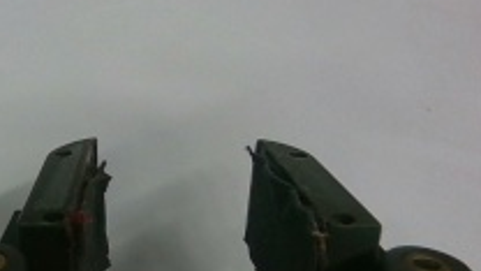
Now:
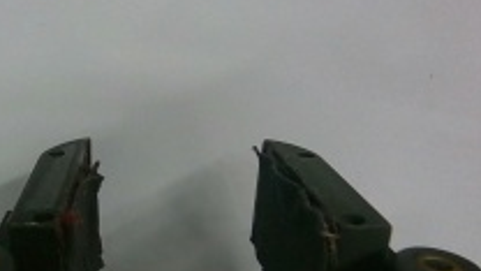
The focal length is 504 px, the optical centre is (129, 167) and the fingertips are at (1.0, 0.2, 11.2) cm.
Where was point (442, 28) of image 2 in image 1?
[440, 66]
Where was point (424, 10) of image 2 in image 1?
[422, 48]
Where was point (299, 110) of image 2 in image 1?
[298, 136]
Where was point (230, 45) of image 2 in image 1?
[230, 74]
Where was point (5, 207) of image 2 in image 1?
[8, 211]
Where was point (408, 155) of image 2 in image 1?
[405, 183]
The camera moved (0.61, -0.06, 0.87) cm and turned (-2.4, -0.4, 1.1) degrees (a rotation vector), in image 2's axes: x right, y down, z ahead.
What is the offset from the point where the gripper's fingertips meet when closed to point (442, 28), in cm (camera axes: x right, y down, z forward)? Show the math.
In image 1: (440, 66)
Lens distortion: small
Corrected for the turn = (440, 66) rotated by (2.4, 0.4, -1.1) degrees = (446, 37)
Parallax in y = 37 - 28 = 9 px, too small to triangulate
Estimated depth ≈ 15.2 cm
Right of the camera = (x - centre x) · depth / focal length = (442 - 129) · 15.2 / 504 = 9.4 cm
Down from the camera = (y - centre y) · depth / focal length = (28 - 167) · 15.2 / 504 = -4.2 cm
From the fingertips = (right, down, depth) - fingertips = (9.4, -4.2, 15.2) - (1.0, 0.2, 11.2) = (8.4, -4.4, 4.0) cm
Would closing now pinch that exact spot? no
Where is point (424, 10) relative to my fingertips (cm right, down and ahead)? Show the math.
In image 1: (422, 48)
Lens distortion: small
Corrected for the turn = (422, 48) rotated by (2.4, 0.4, -1.1) degrees = (427, 19)
Parallax in y = 19 - 10 = 9 px, too small to triangulate
Estimated depth ≈ 15.4 cm
Right of the camera = (x - centre x) · depth / focal length = (424 - 129) · 15.4 / 504 = 9.0 cm
Down from the camera = (y - centre y) · depth / focal length = (10 - 167) · 15.4 / 504 = -4.8 cm
From the fingertips = (right, down, depth) - fingertips = (9.0, -4.8, 15.4) - (1.0, 0.2, 11.2) = (8.0, -5.0, 4.2) cm
Would closing now pinch that exact spot? no
